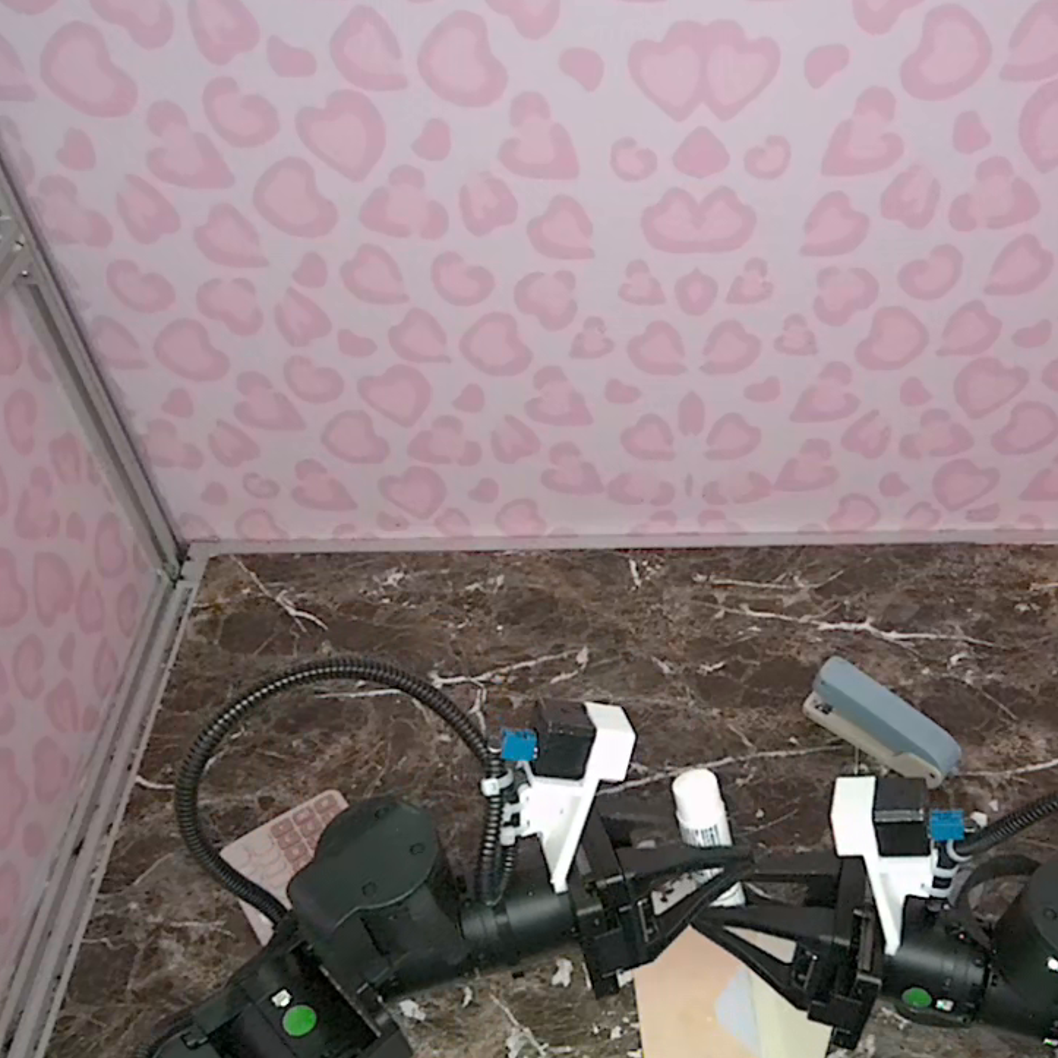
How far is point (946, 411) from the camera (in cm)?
114.6
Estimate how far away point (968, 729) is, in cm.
106.7
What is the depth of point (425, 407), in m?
1.131
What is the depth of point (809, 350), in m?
1.082
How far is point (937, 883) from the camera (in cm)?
57.1
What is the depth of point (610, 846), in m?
0.567
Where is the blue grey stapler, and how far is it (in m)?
(845, 700), 1.033 m
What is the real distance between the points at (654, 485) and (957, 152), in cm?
44.8
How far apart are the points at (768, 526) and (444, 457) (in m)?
0.376
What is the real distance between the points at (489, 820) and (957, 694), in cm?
69.3
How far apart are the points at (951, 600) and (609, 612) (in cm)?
37.0
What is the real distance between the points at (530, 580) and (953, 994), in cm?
73.2
